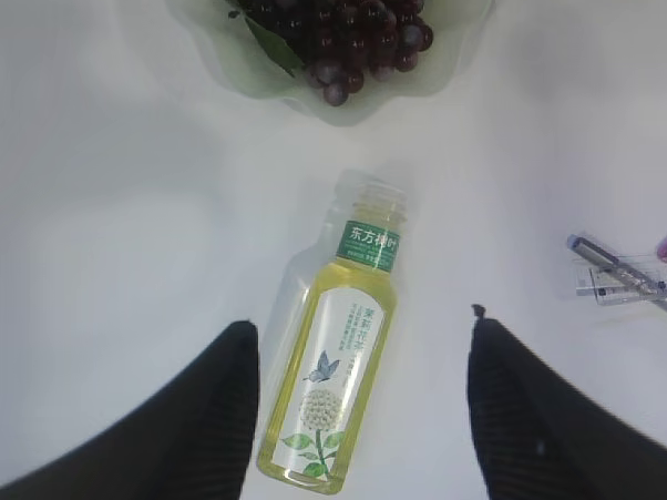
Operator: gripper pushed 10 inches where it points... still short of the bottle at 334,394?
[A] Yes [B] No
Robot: [B]
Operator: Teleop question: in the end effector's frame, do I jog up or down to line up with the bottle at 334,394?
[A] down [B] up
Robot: [A]
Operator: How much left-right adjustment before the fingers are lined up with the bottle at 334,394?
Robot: Left 0.7 inches
